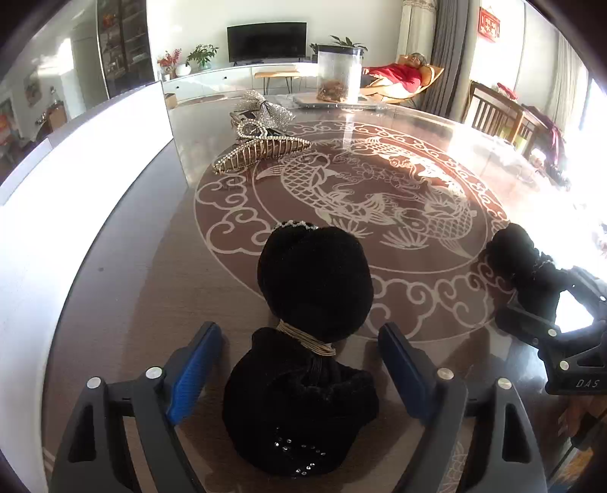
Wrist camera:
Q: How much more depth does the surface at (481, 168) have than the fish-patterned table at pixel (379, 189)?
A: 2.7 inches
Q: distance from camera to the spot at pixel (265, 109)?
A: 9.0 inches
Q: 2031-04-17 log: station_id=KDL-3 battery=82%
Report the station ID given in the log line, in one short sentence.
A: The station ID is KDL-3.
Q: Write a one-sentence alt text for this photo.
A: A robot gripper reaches toward a black velvety item on a glossy brown patterned table, with a living room in the background.
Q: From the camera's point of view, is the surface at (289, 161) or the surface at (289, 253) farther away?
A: the surface at (289, 161)
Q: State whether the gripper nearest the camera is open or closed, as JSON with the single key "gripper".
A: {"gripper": "open"}
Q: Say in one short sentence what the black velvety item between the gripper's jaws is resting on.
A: The black velvety item is on the glossy brown table.
